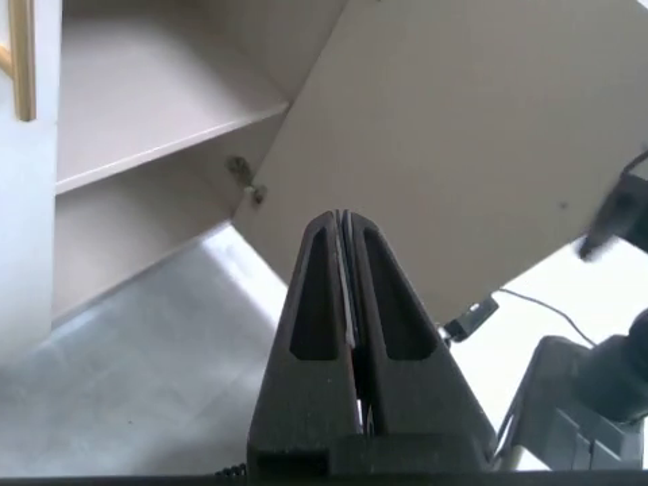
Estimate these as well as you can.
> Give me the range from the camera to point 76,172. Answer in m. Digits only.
0.421
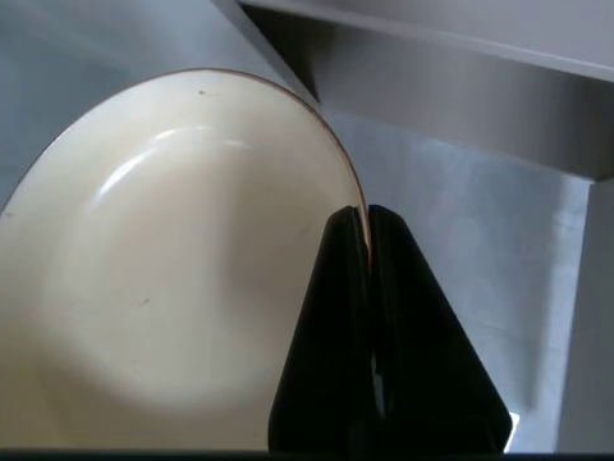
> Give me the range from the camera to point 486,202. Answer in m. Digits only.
0.667
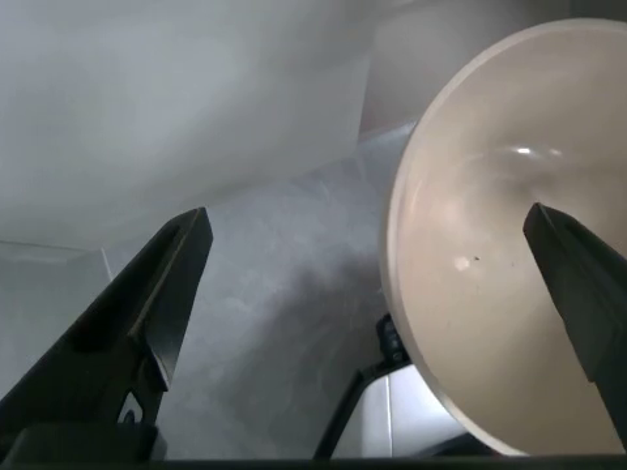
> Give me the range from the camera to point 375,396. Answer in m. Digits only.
0.463
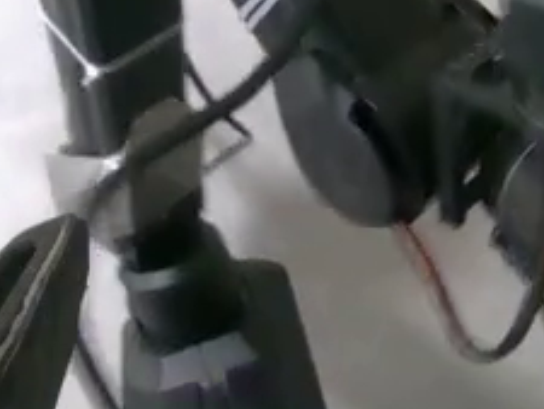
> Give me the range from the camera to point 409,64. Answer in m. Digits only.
0.276
